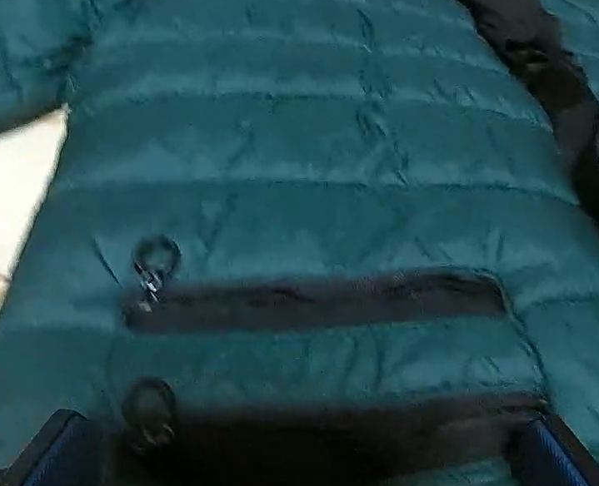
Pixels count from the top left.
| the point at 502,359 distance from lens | 13.4 cm |
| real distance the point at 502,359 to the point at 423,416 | 3.0 cm |
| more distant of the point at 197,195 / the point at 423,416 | The point at 197,195 |
